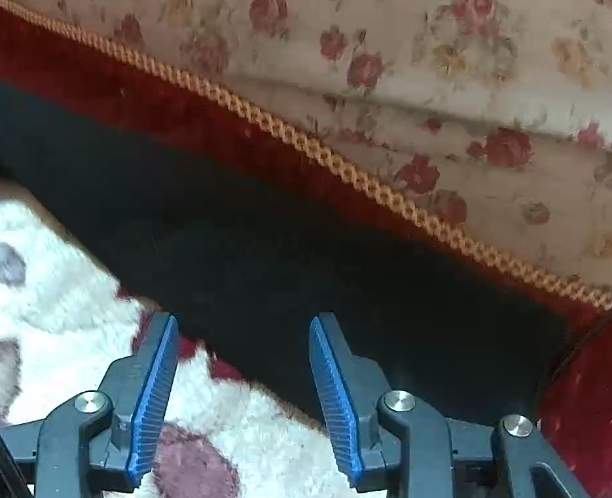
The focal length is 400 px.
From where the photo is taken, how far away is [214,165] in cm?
19.8

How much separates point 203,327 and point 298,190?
4.00 inches

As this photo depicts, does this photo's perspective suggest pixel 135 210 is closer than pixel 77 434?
No

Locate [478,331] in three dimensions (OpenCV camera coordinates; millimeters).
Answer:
(88, 42, 187)

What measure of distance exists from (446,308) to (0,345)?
20.7 centimetres

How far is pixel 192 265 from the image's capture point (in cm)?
17.6

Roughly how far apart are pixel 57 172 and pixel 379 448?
0.191 metres

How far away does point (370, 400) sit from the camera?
87 mm

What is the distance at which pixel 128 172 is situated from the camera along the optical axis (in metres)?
0.182

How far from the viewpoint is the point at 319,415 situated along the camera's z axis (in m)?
0.160

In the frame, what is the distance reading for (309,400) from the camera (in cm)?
16.1

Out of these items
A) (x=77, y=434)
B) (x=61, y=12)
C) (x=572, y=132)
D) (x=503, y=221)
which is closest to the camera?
(x=77, y=434)

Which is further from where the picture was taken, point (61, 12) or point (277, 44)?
point (61, 12)

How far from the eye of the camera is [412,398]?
85mm

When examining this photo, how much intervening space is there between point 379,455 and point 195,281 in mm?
122

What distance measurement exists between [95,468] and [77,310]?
0.371 feet

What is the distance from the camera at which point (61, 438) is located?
0.199 feet

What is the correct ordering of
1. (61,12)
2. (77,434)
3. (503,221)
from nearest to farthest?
(77,434)
(503,221)
(61,12)

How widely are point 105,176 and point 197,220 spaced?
5.2 centimetres

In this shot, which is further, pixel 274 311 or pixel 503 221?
pixel 503 221

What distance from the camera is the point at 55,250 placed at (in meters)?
0.165

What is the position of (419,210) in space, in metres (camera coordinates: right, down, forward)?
(0.066, -0.021, 0.225)

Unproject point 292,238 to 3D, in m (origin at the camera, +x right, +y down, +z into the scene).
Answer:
(-0.006, -0.005, 0.195)
